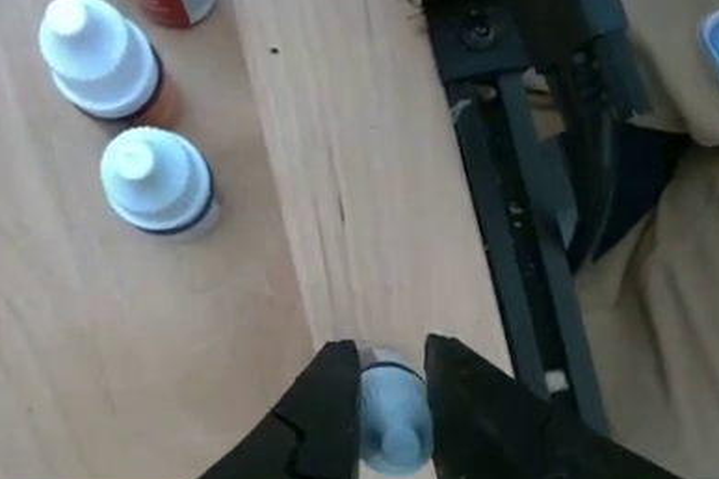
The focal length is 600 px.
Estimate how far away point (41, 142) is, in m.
0.13
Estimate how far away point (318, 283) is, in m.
0.14
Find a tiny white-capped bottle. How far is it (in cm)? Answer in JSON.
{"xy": [158, 175], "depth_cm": 9.3}
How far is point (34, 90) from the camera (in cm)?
13.4
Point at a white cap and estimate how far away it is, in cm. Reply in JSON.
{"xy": [95, 49], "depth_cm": 9.4}
